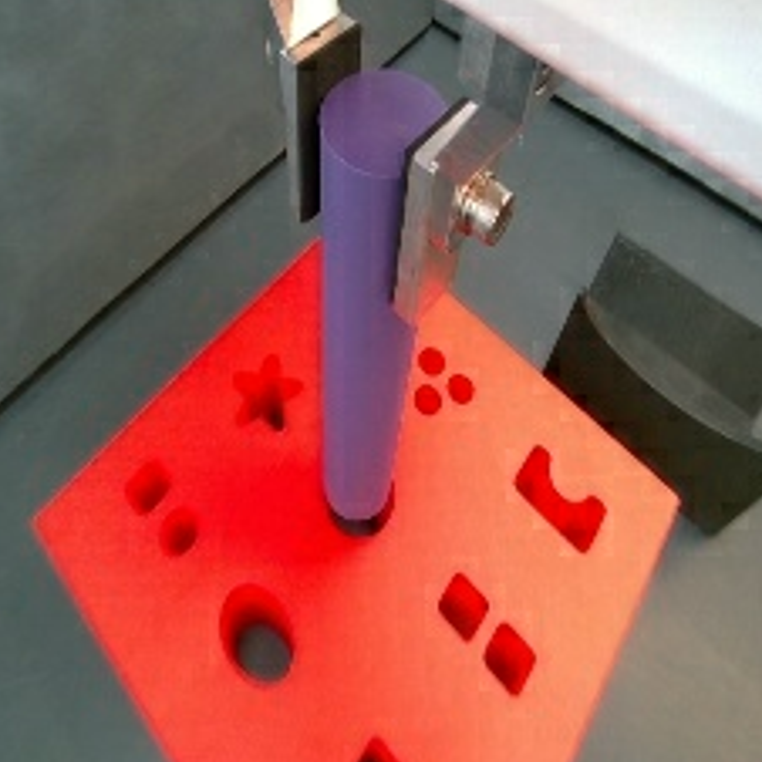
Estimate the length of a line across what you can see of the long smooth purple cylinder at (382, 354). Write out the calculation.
True size ≈ 15.2 cm
Endpoints: (382, 72), (382, 507)
Size in the image = 507 - 72 = 435 px
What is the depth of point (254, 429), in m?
0.275
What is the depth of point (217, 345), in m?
0.300
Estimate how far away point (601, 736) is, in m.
0.259
